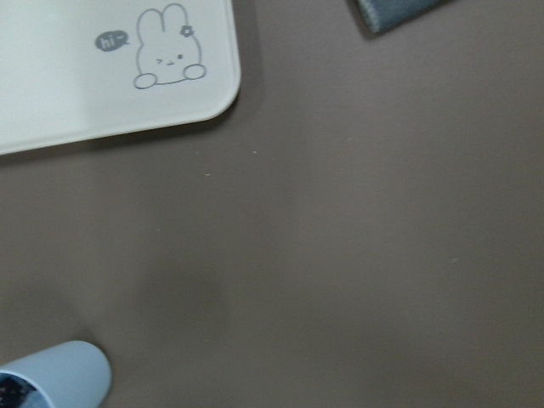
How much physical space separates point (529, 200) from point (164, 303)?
11.59 inches

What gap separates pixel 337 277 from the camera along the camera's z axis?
30.7cm

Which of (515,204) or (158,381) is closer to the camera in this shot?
(515,204)

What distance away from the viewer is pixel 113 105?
32.2cm

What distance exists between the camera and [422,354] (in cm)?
30.2

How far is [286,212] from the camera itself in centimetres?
31.1

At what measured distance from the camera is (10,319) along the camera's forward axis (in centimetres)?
33.7

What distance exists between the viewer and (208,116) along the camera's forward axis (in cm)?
30.7

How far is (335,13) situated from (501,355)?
0.29 meters

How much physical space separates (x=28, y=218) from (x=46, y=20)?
16.6 centimetres

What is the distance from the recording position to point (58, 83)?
12.86 inches

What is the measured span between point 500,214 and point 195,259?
237 millimetres

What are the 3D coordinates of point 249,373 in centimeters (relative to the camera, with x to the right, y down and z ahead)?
(-1.9, 13.7, 31.6)

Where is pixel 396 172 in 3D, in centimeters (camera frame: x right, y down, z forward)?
(9.4, -2.3, 30.1)

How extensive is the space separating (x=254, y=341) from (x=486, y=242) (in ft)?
0.64

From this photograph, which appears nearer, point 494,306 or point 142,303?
point 494,306

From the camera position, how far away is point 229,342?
317 mm

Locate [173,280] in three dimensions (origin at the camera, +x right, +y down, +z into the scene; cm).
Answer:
(-8.1, 6.4, 32.1)

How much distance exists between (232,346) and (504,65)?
30.0 cm

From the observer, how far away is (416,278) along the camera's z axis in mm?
301

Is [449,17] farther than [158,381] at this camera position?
No
